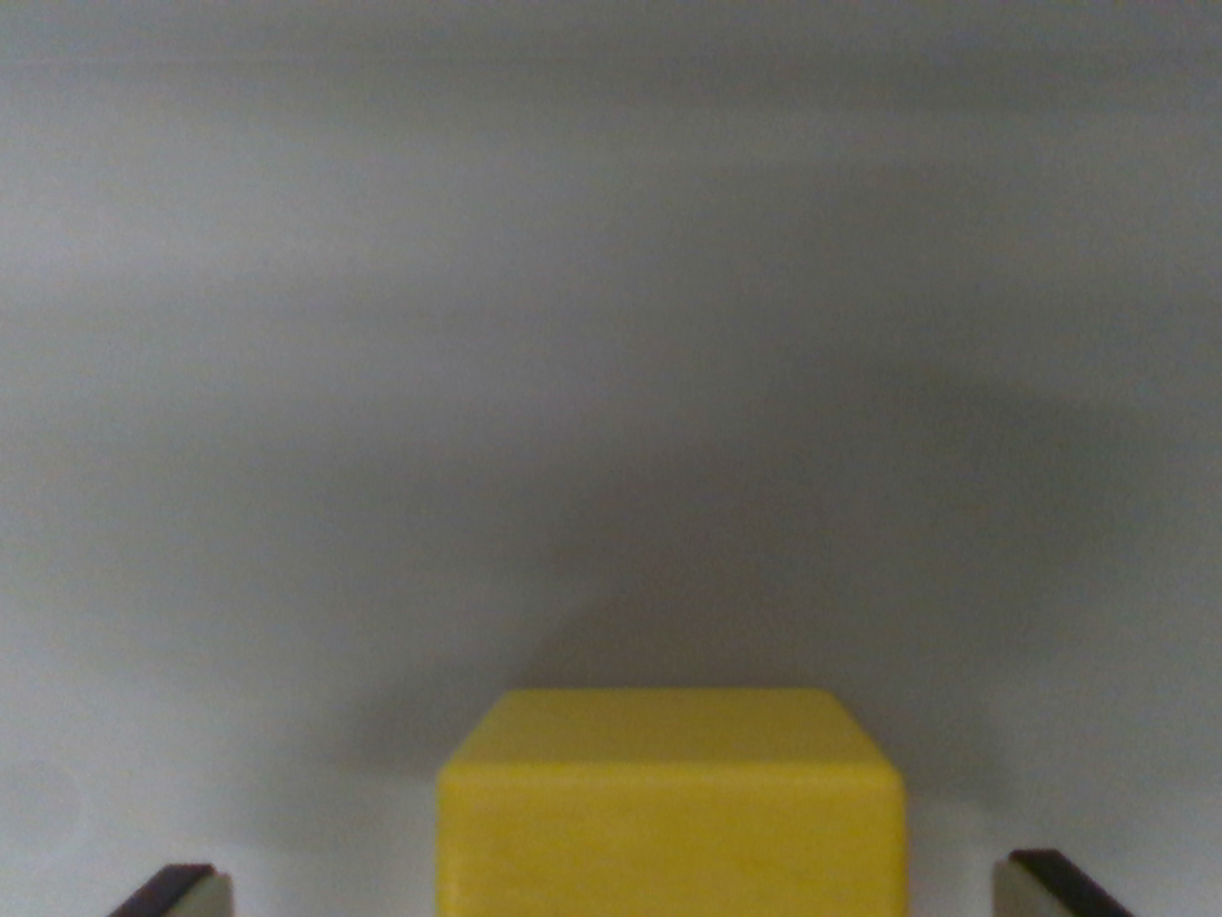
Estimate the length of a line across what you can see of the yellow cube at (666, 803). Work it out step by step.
Real span ~ 4.3 cm
Endpoints: (440, 803), (902, 803)
Span in pixels = 902 - 440 = 462 px
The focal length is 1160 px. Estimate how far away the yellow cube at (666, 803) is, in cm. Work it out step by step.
Distance = focal length * real span / span in pixels = 1160 * 4.3 / 462 = 10.8 cm
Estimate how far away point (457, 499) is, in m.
0.150
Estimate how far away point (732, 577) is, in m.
0.149
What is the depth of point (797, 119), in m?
0.146
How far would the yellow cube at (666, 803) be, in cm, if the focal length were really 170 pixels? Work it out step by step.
Distance = focal length * real span / span in pixels = 170 * 4.3 / 462 = 1.6 cm
